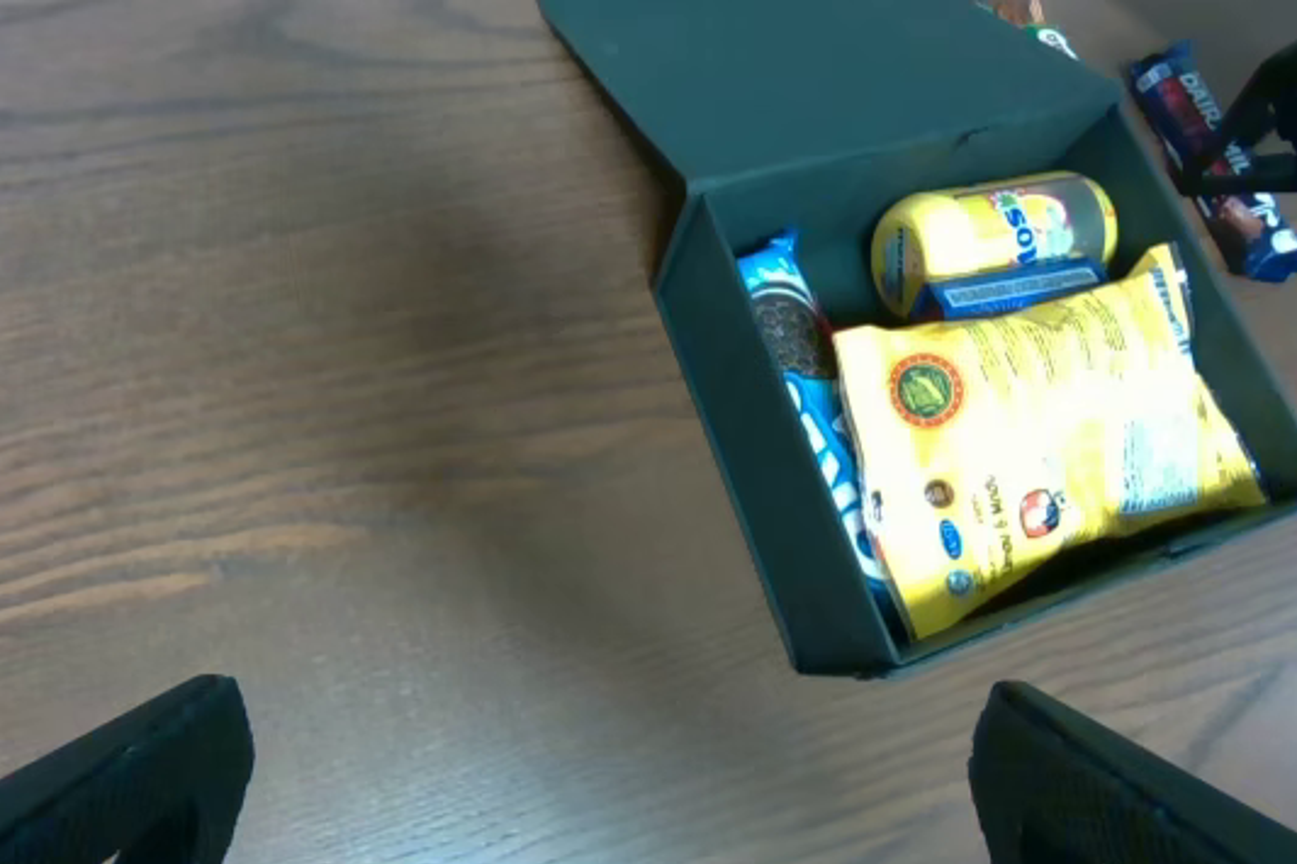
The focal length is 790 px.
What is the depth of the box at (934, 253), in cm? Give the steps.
Actual size ≈ 21.1 cm
Edge pixels: (676, 352), (1155, 169)
Size in the image = √((1155 − 676)² + (352 − 169)²) = 513 px
Depth = focal length × actual size / size in the image = 790 × 21.1 / 513 = 32.5 cm
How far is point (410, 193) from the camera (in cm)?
36.3
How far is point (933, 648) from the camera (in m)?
0.261
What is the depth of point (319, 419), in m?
0.328
